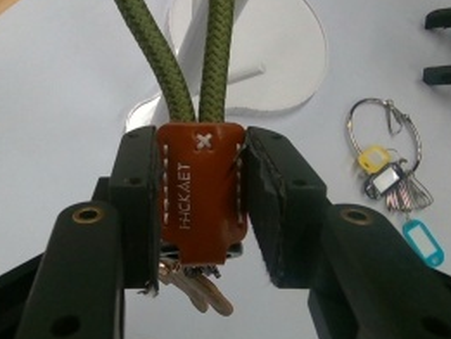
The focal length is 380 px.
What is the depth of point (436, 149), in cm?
40.0
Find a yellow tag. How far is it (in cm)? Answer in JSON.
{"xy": [375, 158], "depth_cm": 36.6}
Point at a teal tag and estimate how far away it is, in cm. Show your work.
Location: (420, 239)
Opposite edges: (408, 221), (438, 265)
Size in the image = √((438 - 408)² + (265 - 221)²) = 53 px
Real size ≈ 4.9 cm
Depth = focal length · real size / size in the image = 380 · 4.9 / 53 = 35.1 cm
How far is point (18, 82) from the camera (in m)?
0.31
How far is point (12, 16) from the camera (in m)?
0.33
